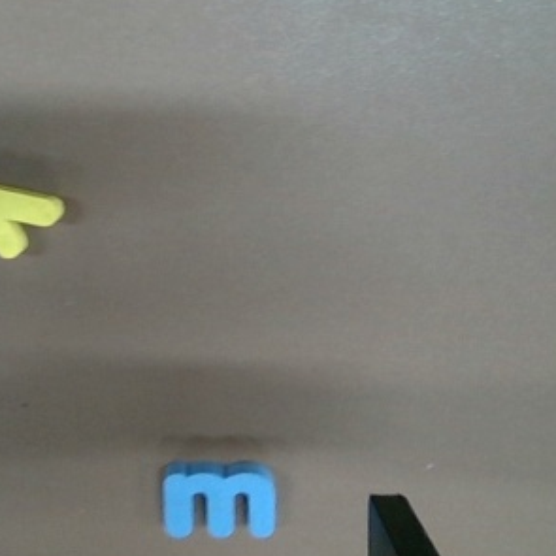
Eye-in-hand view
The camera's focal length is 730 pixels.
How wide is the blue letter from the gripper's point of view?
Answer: 2.5 centimeters
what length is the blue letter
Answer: 3.8 centimeters
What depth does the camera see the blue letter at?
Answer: 23.8 centimeters
